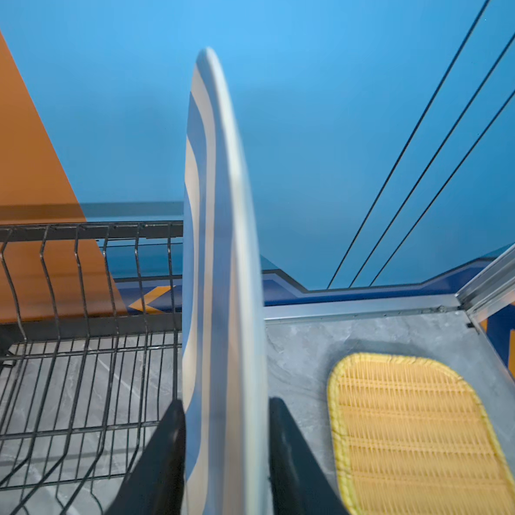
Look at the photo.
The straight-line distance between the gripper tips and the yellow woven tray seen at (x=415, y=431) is 40 cm.
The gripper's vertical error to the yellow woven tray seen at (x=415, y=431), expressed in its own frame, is 27 cm down.
